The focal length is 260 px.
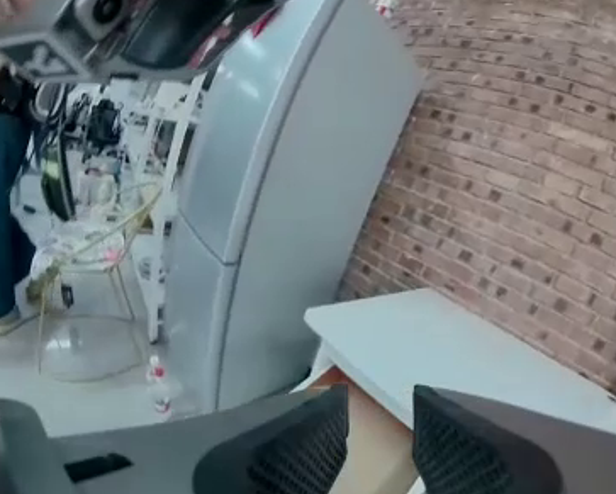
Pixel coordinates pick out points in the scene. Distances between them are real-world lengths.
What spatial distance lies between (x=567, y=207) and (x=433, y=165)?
0.506m

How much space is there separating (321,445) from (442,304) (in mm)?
797

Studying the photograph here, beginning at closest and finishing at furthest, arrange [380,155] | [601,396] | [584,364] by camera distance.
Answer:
[601,396], [584,364], [380,155]

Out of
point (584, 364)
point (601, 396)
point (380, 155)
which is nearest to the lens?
point (601, 396)

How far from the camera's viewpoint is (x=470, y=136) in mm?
771

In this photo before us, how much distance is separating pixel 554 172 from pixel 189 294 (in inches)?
50.57

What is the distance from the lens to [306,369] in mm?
1253

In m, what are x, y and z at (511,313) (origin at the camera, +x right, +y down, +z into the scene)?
(0.650, 0.217, 0.643)

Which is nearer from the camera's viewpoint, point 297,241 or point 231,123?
point 231,123

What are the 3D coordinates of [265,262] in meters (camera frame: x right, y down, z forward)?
(-0.128, 0.045, 0.792)

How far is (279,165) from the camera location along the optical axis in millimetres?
672

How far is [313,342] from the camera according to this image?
46.72 inches

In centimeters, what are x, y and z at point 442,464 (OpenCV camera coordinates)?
(4.6, 8.5, 7.0)

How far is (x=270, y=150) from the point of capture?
25.09 inches

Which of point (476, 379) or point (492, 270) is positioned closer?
point (476, 379)

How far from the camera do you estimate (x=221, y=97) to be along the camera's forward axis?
2.632 ft

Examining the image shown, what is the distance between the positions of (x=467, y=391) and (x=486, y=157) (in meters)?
0.774

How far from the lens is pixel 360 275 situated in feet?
3.622

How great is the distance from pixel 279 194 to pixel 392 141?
519 mm

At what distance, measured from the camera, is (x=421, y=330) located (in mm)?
550

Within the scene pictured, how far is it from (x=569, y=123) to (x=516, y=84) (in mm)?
246

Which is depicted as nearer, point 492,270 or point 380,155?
point 492,270

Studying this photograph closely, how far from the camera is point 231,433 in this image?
0.215 feet
